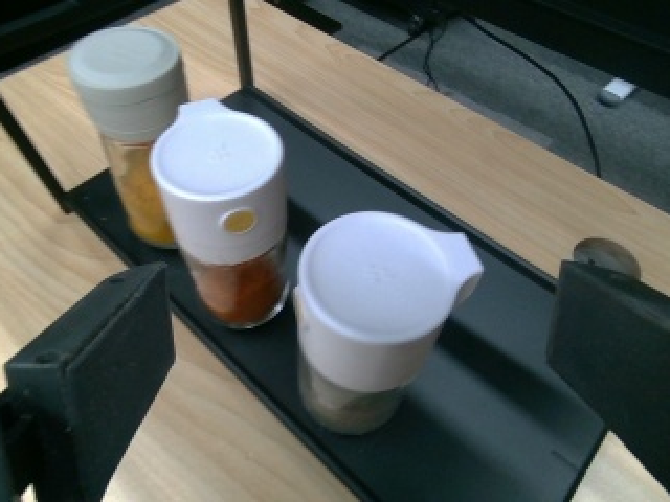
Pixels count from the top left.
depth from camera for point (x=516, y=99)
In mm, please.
around 1488 mm

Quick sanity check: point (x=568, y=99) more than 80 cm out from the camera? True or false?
true

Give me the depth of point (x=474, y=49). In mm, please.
around 1644 mm

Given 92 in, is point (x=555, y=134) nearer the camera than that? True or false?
true

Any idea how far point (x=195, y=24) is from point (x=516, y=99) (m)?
around 1.238 m

